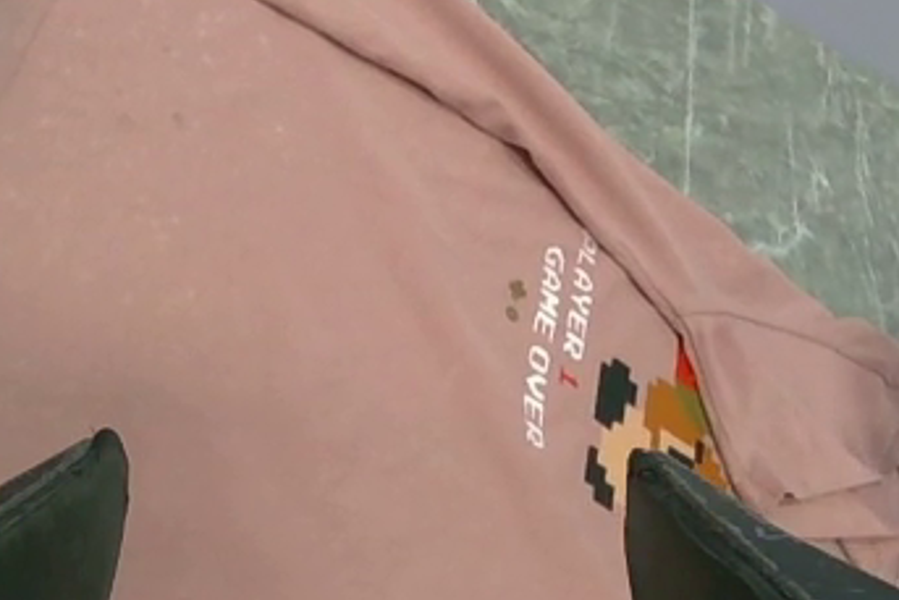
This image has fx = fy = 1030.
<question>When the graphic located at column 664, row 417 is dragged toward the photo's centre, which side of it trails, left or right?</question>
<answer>right</answer>
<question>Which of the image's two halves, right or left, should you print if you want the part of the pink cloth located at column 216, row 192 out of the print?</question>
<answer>right</answer>
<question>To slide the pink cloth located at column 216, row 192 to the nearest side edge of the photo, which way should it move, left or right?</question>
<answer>left</answer>
